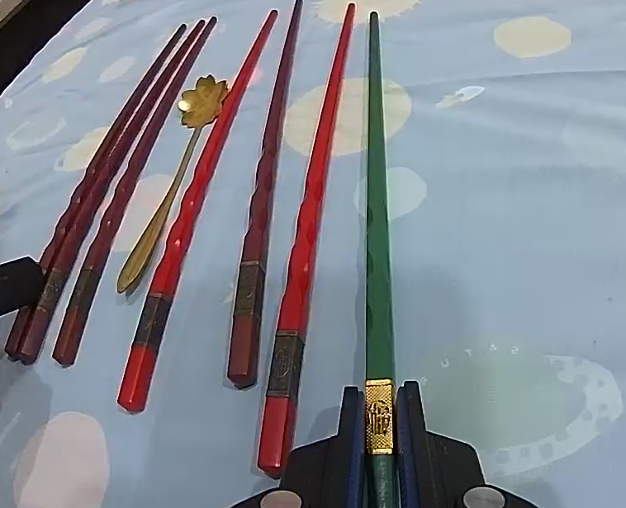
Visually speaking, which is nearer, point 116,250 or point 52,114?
point 116,250

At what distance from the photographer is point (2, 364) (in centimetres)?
18.6

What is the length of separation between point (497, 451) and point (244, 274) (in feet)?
0.309

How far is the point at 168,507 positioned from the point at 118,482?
2.1cm

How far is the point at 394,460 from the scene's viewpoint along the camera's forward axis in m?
0.106

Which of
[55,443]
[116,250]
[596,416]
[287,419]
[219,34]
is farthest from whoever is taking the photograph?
[219,34]

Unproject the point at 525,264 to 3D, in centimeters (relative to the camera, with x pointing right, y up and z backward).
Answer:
(6.0, -0.3, -13.7)

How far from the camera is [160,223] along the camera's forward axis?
0.198 meters

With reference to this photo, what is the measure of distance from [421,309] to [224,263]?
71 millimetres

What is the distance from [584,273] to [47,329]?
0.193 metres

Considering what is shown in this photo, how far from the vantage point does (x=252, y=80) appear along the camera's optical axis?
0.242 metres

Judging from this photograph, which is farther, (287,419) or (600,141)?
(600,141)

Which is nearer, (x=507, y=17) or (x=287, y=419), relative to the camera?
(x=287, y=419)

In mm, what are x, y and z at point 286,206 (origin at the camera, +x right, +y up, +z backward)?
(-10, 17, -181)

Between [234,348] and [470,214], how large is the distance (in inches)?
3.26

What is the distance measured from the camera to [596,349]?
115 millimetres

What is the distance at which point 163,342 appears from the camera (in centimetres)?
16.3

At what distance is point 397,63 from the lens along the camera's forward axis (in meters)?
0.214

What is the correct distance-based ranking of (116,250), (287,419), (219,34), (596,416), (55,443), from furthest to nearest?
(219,34)
(116,250)
(55,443)
(287,419)
(596,416)

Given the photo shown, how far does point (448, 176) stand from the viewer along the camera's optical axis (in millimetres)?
166

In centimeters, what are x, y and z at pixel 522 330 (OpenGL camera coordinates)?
(5.5, -2.0, -12.6)

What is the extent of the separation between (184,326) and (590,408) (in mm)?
124

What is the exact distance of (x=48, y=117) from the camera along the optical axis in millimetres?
311
